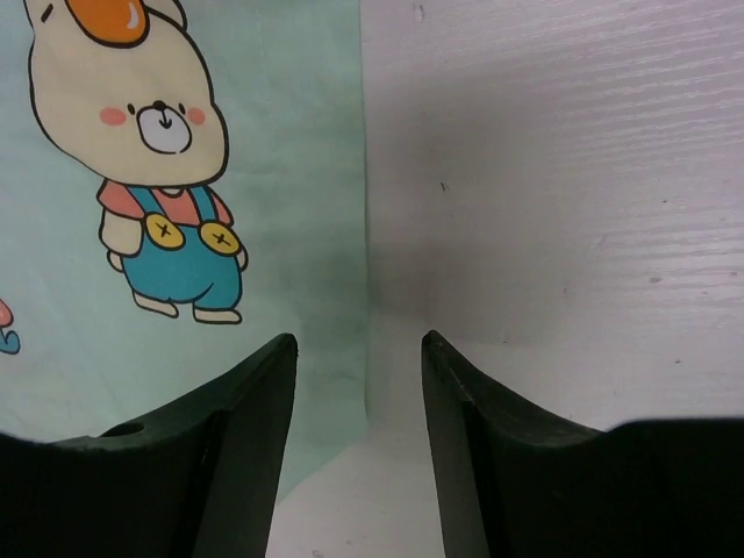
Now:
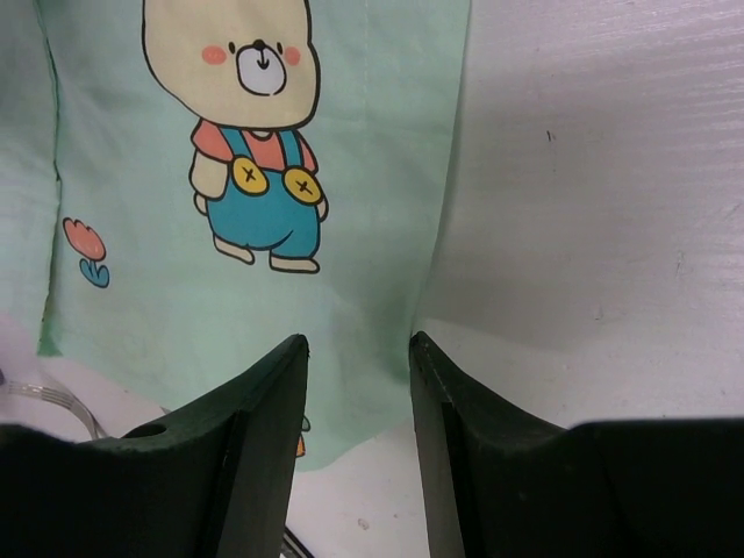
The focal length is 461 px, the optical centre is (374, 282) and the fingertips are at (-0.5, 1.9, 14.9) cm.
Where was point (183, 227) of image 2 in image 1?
[98, 285]
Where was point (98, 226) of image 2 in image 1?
[2, 291]
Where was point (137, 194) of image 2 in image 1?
[43, 256]
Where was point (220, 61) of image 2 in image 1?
[120, 122]
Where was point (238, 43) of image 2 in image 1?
[138, 104]
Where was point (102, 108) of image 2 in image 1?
out of view
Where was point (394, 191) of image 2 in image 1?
[311, 237]
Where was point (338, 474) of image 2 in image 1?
[293, 508]
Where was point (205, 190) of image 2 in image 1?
[118, 247]
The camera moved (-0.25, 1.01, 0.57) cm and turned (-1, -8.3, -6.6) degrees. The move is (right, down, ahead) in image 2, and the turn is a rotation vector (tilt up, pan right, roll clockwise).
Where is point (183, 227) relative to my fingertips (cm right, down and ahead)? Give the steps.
Match in image 1: (98, 285)
Lens distortion: small
Without the rotation = (98, 285) rotated by (1, 8.3, 6.6) degrees = (184, 251)
Disparity in y = 251 − 227 = 24 px
Pixels from centre = 251 − 282 = -31 px
Depth = (focal length × move down − pixels from centre × move ahead) ÷ disparity = (461 × 1.01 − (-31) × 0.57) ÷ 24 = (465.61 − (-17.67)) ÷ 24 = 483.28 ÷ 24 = 20.1 cm
Right of the camera = (x − centre x) × depth ÷ focal length = (183 − 374) × 20.1 ÷ 461 = -8.3 cm
Down from the camera = (y − centre y) × depth ÷ focal length = (227 − 282) × 20.1 ÷ 461 = -2.4 cm
Offset = (right, down, depth) − fingertips = (-8.3, -2.4, 20.1) − (-0.5, 1.9, 14.9) = (-7.8, -4.3, 5.2) cm
Would closing now pinch that exact spot? no
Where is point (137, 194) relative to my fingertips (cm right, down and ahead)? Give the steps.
Match in image 1: (43, 256)
Lens distortion: small
Without the rotation = (43, 256) rotated by (1, 8.3, 6.6) degrees = (140, 219)
Disparity in y = 219 − 194 = 25 px
Pixels from centre = 219 − 282 = -63 px
Depth = (focal length × move down − pixels from centre × move ahead) ÷ disparity = (461 × 1.01 − (-63) × 0.57) ÷ 25 = (465.61 − (-35.91)) ÷ 25 = 501.52 ÷ 25 = 20.1 cm
Right of the camera = (x − centre x) × depth ÷ focal length = (137 − 374) × 20.1 ÷ 461 = -10.3 cm
Down from the camera = (y − centre y) × depth ÷ focal length = (194 − 282) × 20.1 ÷ 461 = -3.8 cm
Offset = (right, down, depth) − fingertips = (-10.3, -3.8, 20.1) − (-0.5, 1.9, 14.9) = (-9.8, -5.7, 5.2) cm
Would closing now pinch that exact spot? no
